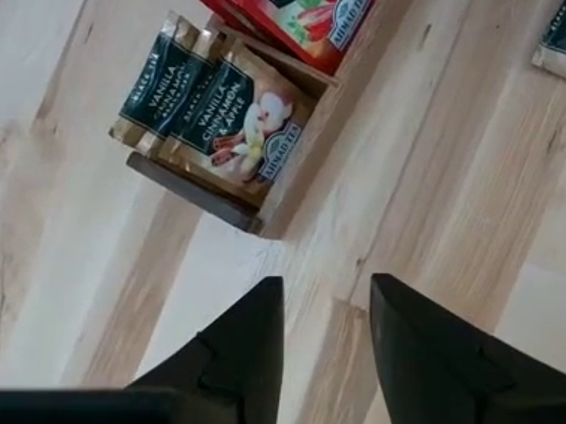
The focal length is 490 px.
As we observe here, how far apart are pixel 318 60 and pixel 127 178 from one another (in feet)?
0.45

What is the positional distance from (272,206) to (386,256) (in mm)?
77

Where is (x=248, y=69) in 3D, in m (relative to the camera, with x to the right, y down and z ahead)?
(-0.016, -0.068, 0.232)

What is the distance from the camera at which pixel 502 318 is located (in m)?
0.25

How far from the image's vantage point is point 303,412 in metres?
0.27

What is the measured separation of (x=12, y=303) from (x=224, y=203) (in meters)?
0.18

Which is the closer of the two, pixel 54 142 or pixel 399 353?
pixel 399 353

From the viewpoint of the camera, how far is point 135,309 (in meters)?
0.29

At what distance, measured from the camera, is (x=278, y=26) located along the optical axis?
22.7 centimetres

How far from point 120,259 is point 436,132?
20.1 cm

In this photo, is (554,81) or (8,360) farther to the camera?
(8,360)

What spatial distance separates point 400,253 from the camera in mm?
265

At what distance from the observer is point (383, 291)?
0.10 metres

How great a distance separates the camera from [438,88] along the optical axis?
0.27m

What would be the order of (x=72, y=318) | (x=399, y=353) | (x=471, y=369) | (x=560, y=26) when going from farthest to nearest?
(x=72, y=318) → (x=560, y=26) → (x=399, y=353) → (x=471, y=369)

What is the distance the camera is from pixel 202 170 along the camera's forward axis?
0.777ft

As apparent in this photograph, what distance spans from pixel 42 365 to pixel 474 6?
333 mm

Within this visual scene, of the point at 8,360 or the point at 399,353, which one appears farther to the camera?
the point at 8,360

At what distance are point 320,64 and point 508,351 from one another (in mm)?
200

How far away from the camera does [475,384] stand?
0.06 meters

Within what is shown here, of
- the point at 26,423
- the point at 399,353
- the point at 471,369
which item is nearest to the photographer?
the point at 26,423

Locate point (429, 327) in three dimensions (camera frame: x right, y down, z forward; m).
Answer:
(0.024, 0.019, 0.078)

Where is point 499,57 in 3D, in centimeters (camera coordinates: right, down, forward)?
(11.9, -8.5, 26.4)
